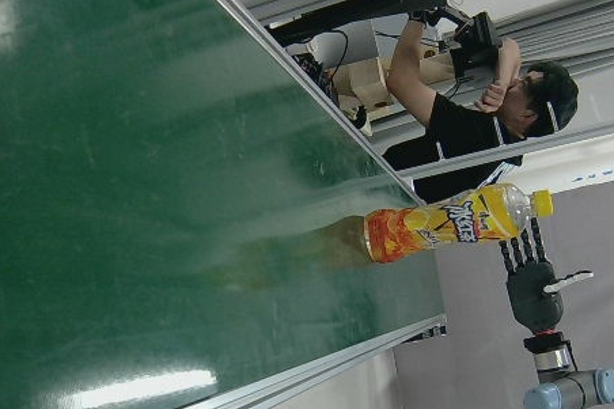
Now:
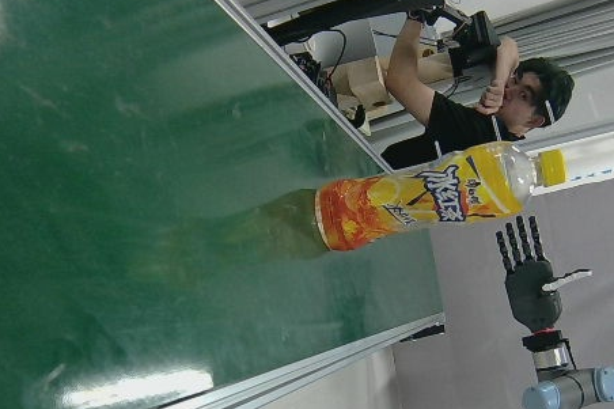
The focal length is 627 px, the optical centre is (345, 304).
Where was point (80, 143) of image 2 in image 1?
[87, 148]
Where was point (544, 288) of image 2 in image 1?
[545, 290]
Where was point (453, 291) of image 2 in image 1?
[454, 292]
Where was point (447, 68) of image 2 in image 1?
[449, 69]
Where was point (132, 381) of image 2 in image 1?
[139, 387]
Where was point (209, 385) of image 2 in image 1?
[215, 390]
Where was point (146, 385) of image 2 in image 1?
[152, 391]
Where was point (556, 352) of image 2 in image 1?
[557, 354]
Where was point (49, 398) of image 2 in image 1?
[56, 406]
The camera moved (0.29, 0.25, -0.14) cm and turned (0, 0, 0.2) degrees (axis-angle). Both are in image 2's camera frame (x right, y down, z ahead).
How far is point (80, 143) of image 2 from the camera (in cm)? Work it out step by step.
Same point in image 1: (87, 148)
Lens distortion: small
Corrected for the turn = (87, 148) rotated by (0, 0, -0.2) degrees = (86, 149)
Parallax in x = 86 - 80 = 6 px, too small to triangulate
Depth ≈ 23.5 cm
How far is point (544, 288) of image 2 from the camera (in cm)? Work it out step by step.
Same point in image 1: (545, 290)
Lens distortion: small
Corrected for the turn = (545, 290) rotated by (0, 0, -0.2) degrees = (545, 289)
Parallax in x = 545 - 544 = 1 px, too small to triangulate
Depth ≈ 136.9 cm
